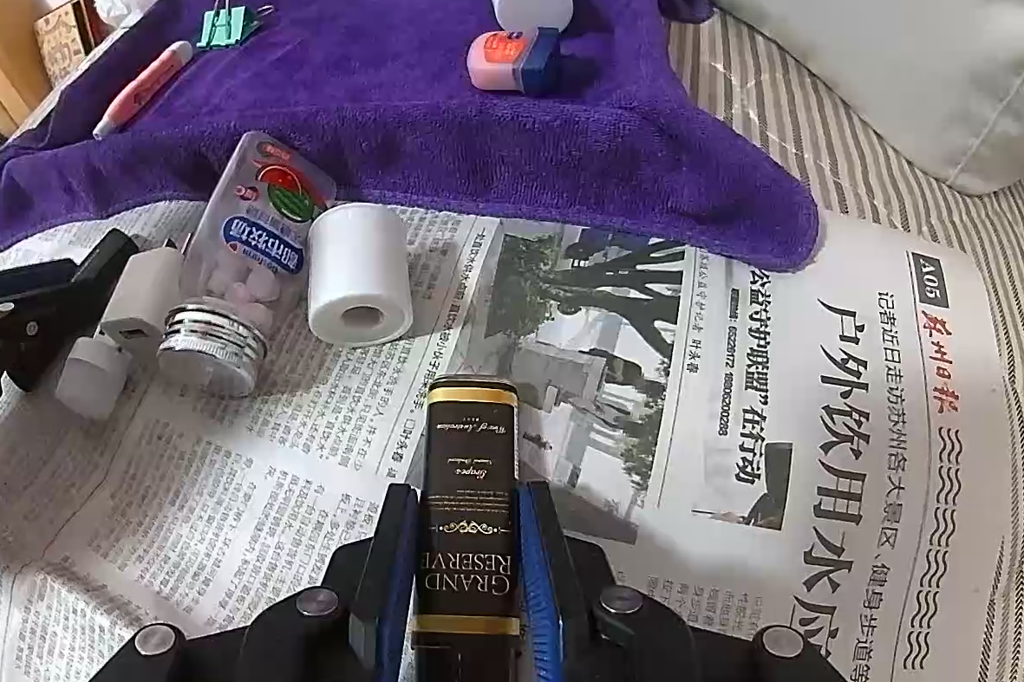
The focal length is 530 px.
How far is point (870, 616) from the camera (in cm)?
9.5
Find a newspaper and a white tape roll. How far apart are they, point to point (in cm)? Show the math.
Newspaper: pixel (767, 449), depth: about 12.2 cm
White tape roll: pixel (358, 253), depth: about 13.6 cm
Difference across the image: about 11.8 cm
Depth difference = 13.6 - 12.2 = 1.4 cm
Straight-line distance = sqrt(difference across the image^2 + depth difference^2) = sqrt(11.8^2 + 1.4^2) = 11.9 cm
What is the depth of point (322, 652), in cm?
6.8
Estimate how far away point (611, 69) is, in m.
0.198
